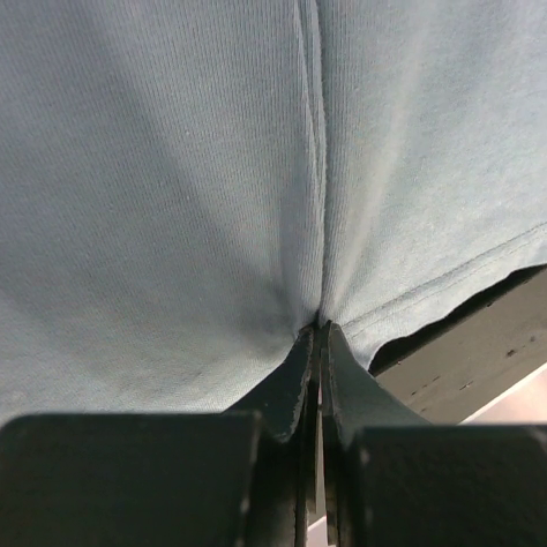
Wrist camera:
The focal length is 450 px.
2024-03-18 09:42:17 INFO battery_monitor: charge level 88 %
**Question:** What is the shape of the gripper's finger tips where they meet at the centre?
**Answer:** Tapered, narrowing towards the tips

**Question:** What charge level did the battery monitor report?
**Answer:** 88 %

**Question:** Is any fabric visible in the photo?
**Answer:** Yes, it is.

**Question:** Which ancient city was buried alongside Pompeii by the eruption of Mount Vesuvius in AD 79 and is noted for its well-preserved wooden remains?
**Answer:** The city was Herculaneum.

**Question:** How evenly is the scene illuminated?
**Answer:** The lighting is uneven, with brighter areas towards the upper right and deep shadow along the bottom.

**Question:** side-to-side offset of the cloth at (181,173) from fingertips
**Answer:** Left by 2.9 centimeters

